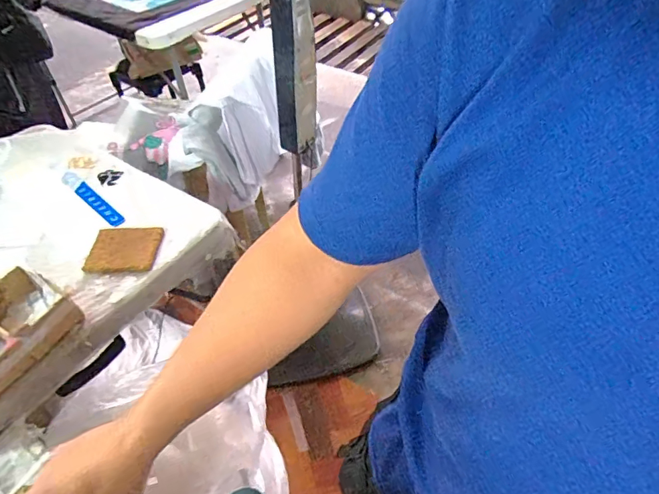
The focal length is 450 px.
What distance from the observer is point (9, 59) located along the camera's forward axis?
1264mm

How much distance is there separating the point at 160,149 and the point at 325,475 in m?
1.040

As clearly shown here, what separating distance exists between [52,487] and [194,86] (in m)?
2.330

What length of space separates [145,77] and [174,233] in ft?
4.381

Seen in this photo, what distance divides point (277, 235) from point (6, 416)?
19.63 inches

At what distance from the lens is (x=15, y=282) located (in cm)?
66.3

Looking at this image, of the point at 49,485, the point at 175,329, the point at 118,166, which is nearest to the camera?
the point at 49,485

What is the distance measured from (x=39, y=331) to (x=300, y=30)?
64.4cm

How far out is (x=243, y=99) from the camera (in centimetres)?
106.4

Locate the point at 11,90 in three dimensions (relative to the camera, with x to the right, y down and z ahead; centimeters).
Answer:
(-84.5, -41.7, 118.4)

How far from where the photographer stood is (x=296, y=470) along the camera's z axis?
1.181 metres

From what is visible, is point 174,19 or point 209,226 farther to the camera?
point 174,19

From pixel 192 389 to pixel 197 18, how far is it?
1.440m

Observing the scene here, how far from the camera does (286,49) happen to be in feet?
2.852

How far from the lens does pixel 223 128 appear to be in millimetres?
1070

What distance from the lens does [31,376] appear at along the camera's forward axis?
60.7 centimetres

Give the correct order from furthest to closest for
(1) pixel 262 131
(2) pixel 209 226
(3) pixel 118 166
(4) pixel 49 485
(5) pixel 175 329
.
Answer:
(5) pixel 175 329 > (1) pixel 262 131 > (3) pixel 118 166 > (2) pixel 209 226 > (4) pixel 49 485

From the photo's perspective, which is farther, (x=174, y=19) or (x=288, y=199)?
(x=288, y=199)

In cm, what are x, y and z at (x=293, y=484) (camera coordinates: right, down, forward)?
(-9.5, 61.6, 115.8)

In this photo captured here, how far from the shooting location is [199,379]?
1.209 ft

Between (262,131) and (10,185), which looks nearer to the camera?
(10,185)

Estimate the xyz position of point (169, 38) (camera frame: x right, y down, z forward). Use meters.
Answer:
(-0.503, -0.654, 1.399)

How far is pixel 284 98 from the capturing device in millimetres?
930
